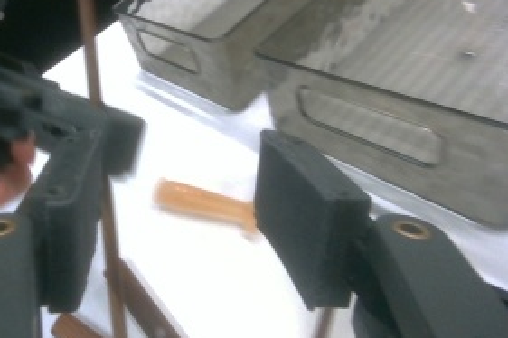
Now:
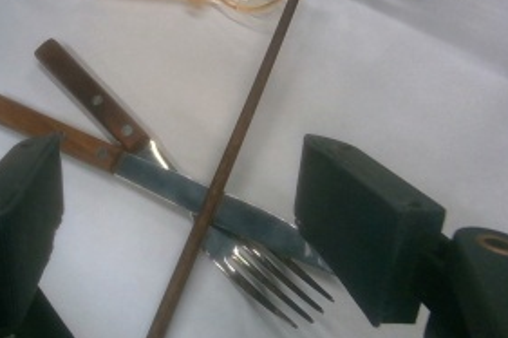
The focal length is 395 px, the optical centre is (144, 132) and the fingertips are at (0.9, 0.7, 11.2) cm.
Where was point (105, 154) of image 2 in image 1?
out of view
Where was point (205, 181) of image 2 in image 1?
out of view
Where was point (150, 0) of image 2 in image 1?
[209, 221]
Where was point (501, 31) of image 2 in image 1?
out of view
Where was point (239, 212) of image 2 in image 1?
out of view
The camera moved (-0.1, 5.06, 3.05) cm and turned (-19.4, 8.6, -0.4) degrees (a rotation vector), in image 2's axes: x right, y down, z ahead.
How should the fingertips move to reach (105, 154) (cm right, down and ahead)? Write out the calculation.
Match in image 1: out of view, so can't triangulate
Estimated depth ≈ 19.7 cm
Right of the camera = (x − centre x) × depth ÷ focal length = (105 − 144) × 19.7 ÷ 395 = -1.9 cm
Down from the camera = (y − centre y) × depth ÷ focal length = (154 − 132) × 19.7 ÷ 395 = 1.1 cm
From the fingertips = (right, down, depth) − fingertips = (-1.9, 1.1, 19.7) − (0.9, 0.7, 11.2) = (-2.8, 0.4, 8.5) cm
Between the fingers? no
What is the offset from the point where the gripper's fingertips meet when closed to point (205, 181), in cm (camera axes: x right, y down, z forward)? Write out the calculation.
Match in image 1: out of view, so can't triangulate
Estimated depth ≈ 18.8 cm
Right of the camera = (x − centre x) × depth ÷ focal length = (205 − 144) × 18.8 ÷ 395 = 2.9 cm
Down from the camera = (y − centre y) × depth ÷ focal length = (181 − 132) × 18.8 ÷ 395 = 2.3 cm
From the fingertips = (right, down, depth) − fingertips = (2.9, 2.3, 18.8) − (0.9, 0.7, 11.2) = (2.0, 1.6, 7.6) cm
Between the fingers? no
